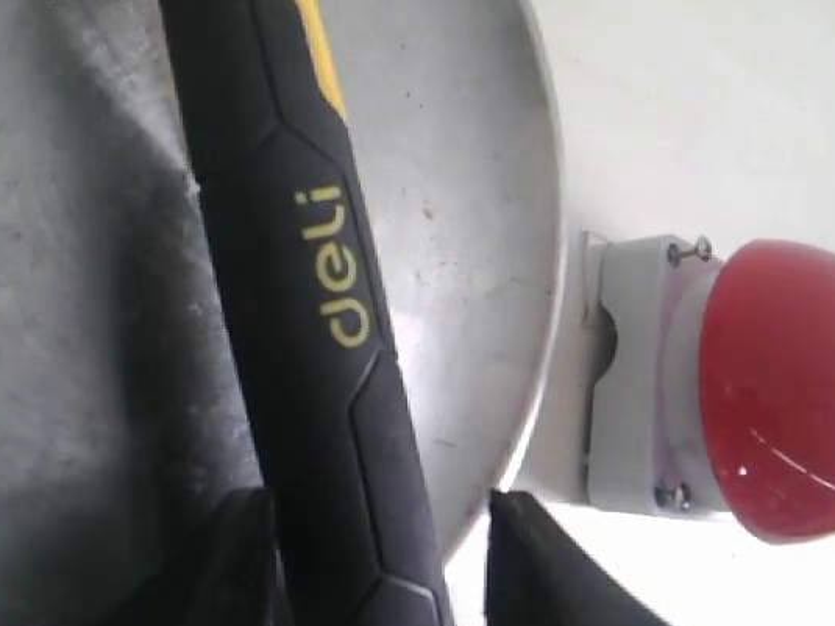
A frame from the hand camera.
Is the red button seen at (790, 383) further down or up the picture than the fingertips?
up
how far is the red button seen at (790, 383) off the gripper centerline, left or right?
right: 4.2 inches
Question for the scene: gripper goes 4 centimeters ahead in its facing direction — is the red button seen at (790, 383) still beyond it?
yes
